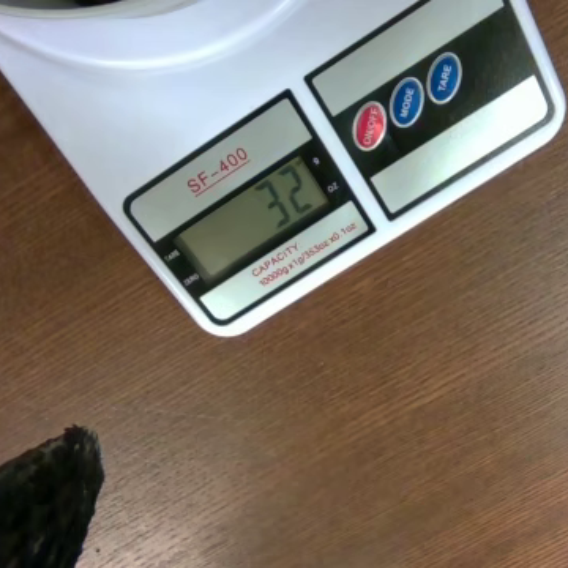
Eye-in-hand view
the scale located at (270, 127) alignment move from the tool axis (mm; positive means right and up): -25, 45
fingertip-to-display lateral offset (mm; use signs: + is right): -22
the display forward separation from the fingertips along the gripper's pointing direction (mm): 100
